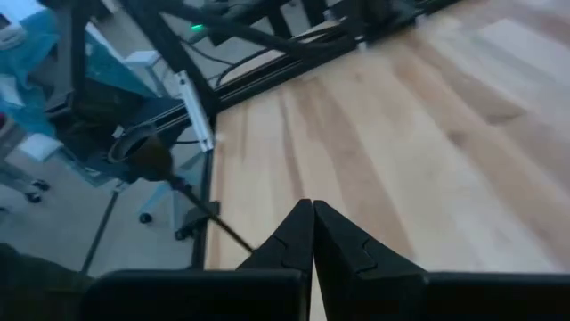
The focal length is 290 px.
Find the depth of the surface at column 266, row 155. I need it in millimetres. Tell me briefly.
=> Close to 443 millimeters.
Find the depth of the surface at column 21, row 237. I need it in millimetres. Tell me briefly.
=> Close to 2344 millimeters.
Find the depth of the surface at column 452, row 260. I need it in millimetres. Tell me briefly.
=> Close to 246 millimeters.
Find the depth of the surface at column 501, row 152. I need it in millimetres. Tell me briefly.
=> Close to 292 millimeters.
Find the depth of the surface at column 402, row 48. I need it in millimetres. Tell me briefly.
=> Close to 481 millimeters.
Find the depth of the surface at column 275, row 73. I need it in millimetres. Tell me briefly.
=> Close to 572 millimeters.
